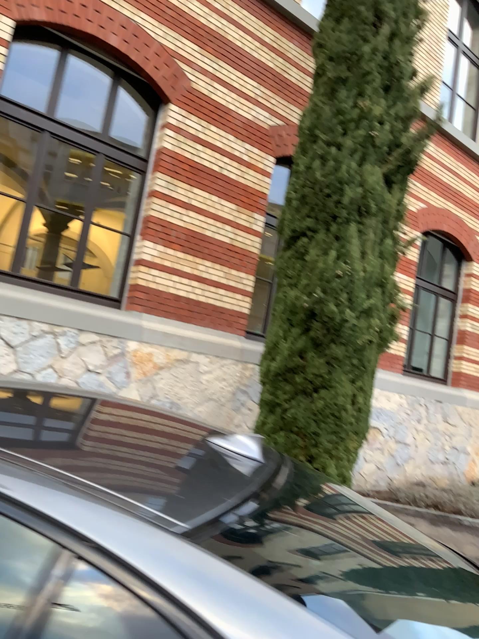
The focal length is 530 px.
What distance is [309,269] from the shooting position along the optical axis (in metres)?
4.98

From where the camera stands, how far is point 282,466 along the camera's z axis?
1.38 m

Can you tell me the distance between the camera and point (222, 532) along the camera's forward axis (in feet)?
3.07

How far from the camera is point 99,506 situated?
35.1 inches

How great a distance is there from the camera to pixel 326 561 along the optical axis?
125 cm

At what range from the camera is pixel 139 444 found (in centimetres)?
118

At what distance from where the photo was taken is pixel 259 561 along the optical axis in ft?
2.94

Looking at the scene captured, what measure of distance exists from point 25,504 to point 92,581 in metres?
0.17

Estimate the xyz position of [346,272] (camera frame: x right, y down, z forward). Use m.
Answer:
(1.01, -0.38, 4.97)

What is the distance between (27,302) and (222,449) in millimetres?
4135

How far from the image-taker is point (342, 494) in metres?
1.47

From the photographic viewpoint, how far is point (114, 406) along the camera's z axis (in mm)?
1376

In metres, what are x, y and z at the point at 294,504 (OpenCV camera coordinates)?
(0.13, 0.44, 1.24)

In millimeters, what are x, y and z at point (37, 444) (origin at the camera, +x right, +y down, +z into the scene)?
(-397, 260, 1050)

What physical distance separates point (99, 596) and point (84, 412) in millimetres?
541
